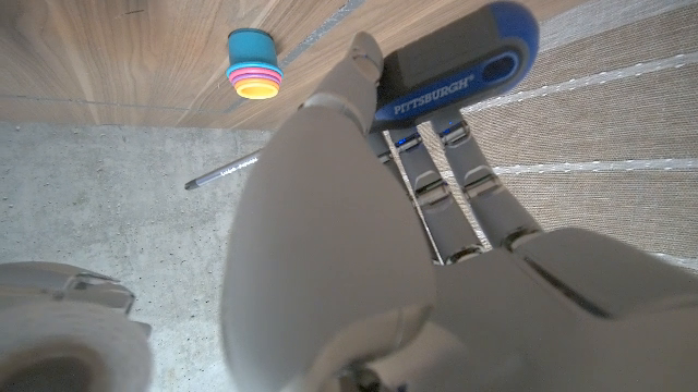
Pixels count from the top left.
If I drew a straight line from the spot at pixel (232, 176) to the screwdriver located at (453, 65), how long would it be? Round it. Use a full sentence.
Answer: As the crow flies, the spot at pixel (232, 176) to the screwdriver located at (453, 65) is 0.92 m.
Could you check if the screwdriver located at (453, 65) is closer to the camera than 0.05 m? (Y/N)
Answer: N
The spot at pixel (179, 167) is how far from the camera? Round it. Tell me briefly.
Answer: The spot at pixel (179, 167) sits 0.79 m from the camera.
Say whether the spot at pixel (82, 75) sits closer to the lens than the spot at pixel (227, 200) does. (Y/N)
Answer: Y
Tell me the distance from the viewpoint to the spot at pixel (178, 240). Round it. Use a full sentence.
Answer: The spot at pixel (178, 240) appears at a camera distance of 0.78 m.
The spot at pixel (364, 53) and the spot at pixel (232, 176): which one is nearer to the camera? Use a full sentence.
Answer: Out of the spot at pixel (364, 53) and the spot at pixel (232, 176), closest to the camera is the spot at pixel (364, 53).
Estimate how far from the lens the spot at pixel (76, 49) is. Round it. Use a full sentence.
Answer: The spot at pixel (76, 49) lies at roughly 0.31 m from the camera.
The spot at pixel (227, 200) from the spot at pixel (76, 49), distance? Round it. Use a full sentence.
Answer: Between the spot at pixel (227, 200) and the spot at pixel (76, 49), the distance is 0.60 m.
